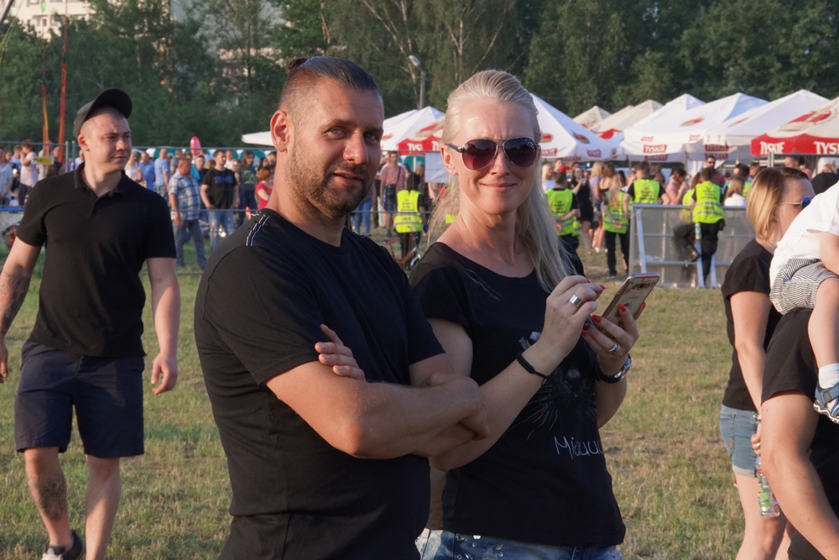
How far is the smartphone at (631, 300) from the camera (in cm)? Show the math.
Edges: (648, 272), (615, 323)
Actual size parallel to the image plane: about 9.8 cm
Apparent size = sqrt((648 - 615)^2 + (323 - 272)^2) = 61 px
Focal length: about 2960 px
Distance from the camera = focal length * actual size / apparent size = 2960 * 9.8 / 61 = 475.5 cm
